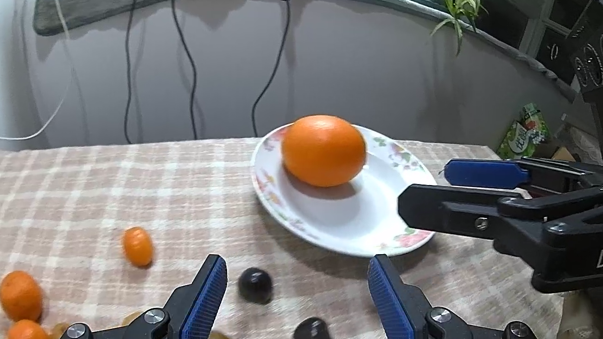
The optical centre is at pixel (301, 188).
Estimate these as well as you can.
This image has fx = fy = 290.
Question: If the camera's axes are x forward, y right, z down, what are the coordinates of the dark round berry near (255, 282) relative to the camera, in inches?
Answer: (6.8, -1.1, 2.4)

